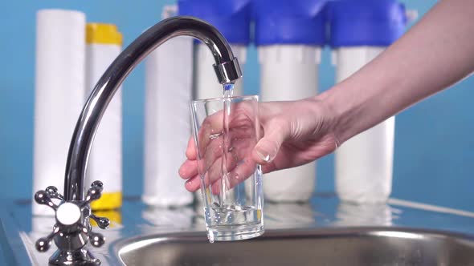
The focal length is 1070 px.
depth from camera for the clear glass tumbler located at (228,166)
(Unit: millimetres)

1008 mm

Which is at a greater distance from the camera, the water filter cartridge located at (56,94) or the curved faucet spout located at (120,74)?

the water filter cartridge

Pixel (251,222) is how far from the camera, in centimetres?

101.4 cm

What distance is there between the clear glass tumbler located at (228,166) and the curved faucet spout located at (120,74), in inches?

5.9 in

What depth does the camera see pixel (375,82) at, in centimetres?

120.0 cm

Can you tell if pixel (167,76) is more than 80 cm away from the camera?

yes

